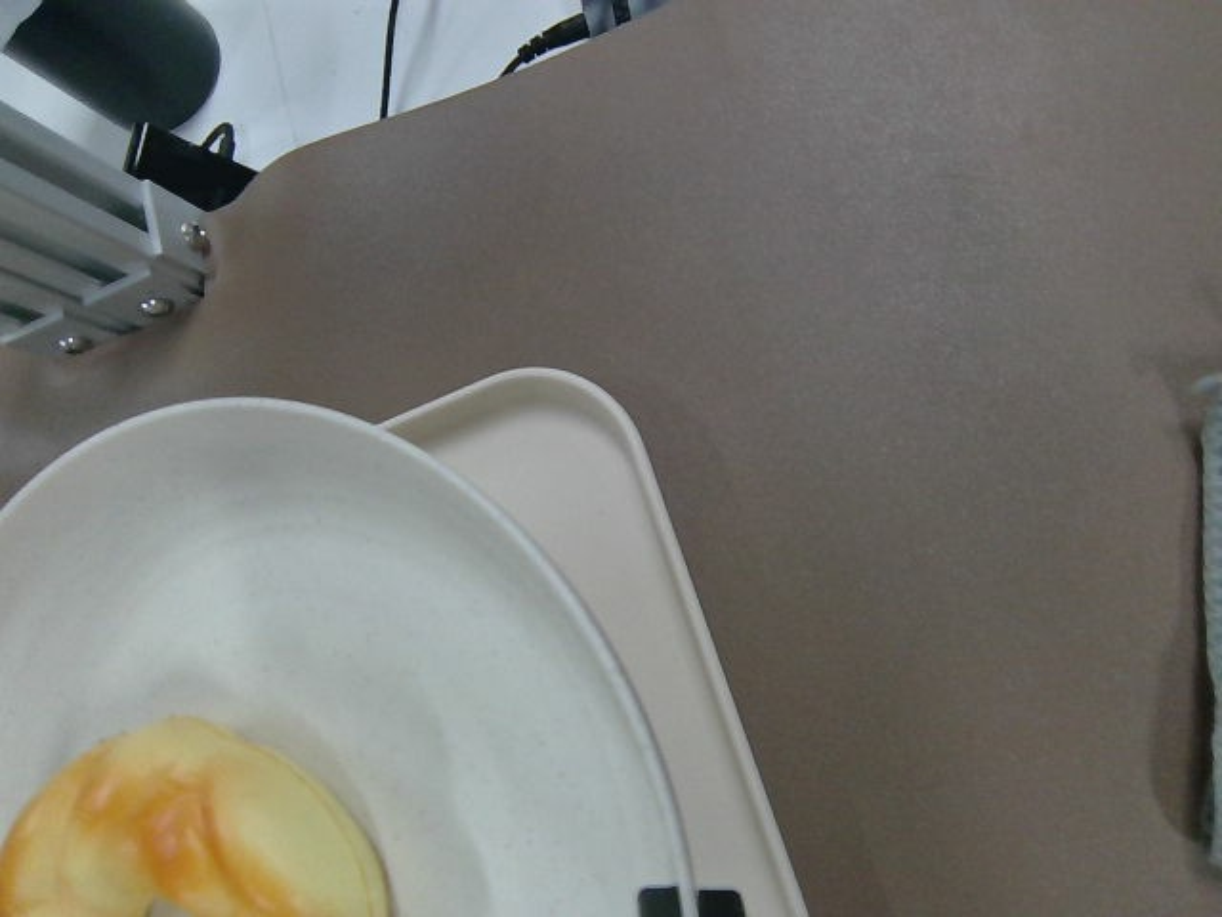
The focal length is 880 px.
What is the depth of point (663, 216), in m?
0.256
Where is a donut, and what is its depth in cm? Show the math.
Location: (188, 816)
Edges: (20, 816), (348, 816)
Apparent span = 348 - 20 = 328 px
True span ≈ 6.5 cm
Depth = focal length × true span / apparent span = 880 × 6.5 / 328 = 17.4 cm
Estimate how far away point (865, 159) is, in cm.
24.2
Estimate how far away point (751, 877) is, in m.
0.217
